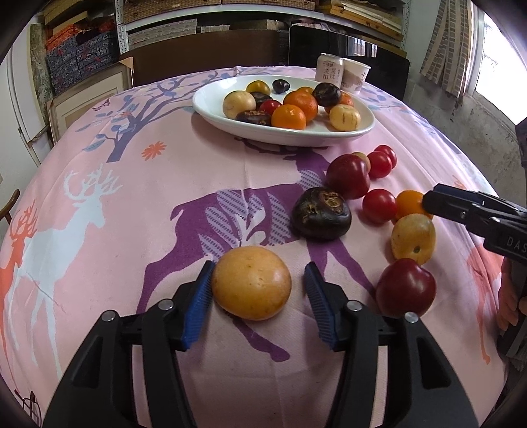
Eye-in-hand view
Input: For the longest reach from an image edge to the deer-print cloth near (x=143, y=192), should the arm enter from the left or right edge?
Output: right
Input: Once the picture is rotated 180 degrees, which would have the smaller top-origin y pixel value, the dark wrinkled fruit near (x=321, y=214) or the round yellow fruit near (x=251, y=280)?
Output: the round yellow fruit
